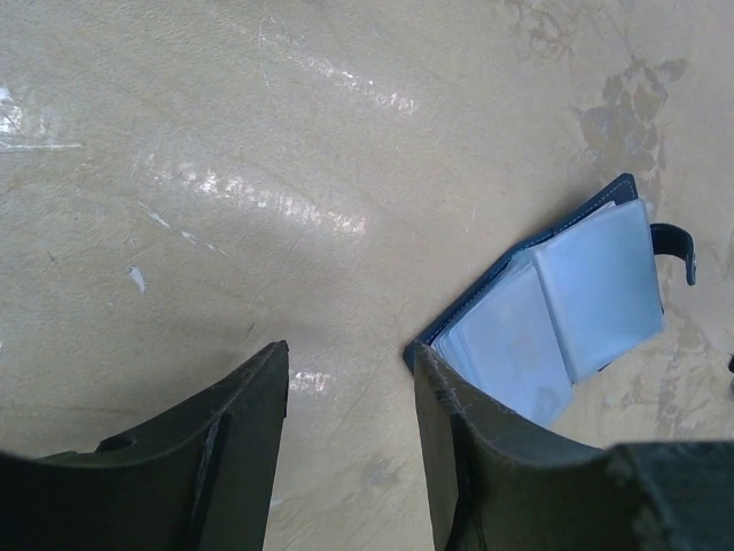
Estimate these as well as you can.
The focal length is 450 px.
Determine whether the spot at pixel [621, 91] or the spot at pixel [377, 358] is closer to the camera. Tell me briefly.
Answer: Going with the spot at pixel [377, 358].
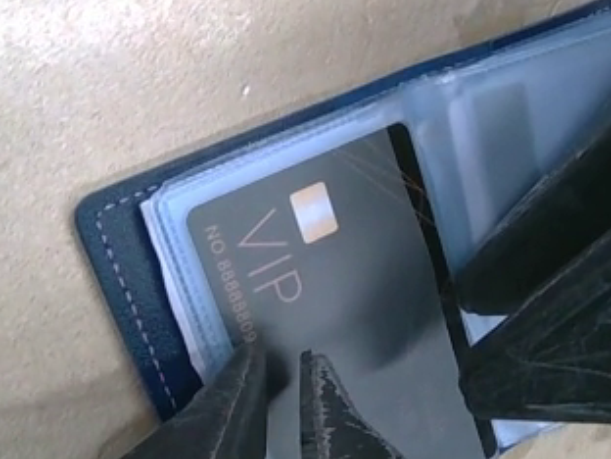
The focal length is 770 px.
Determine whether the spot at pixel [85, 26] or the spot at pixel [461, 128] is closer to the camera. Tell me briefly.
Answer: Going with the spot at pixel [85, 26].
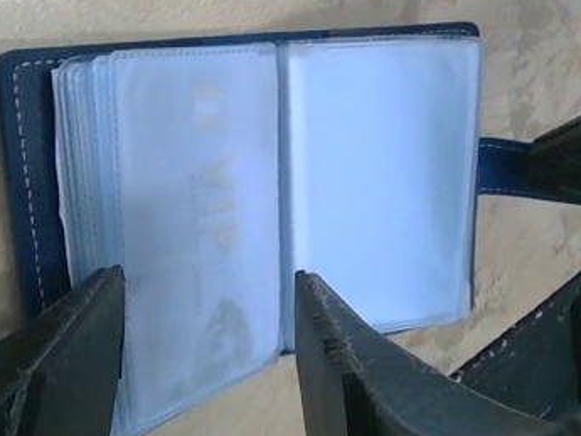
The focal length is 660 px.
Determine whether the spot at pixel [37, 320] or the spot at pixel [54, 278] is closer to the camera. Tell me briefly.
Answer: Going with the spot at pixel [37, 320].
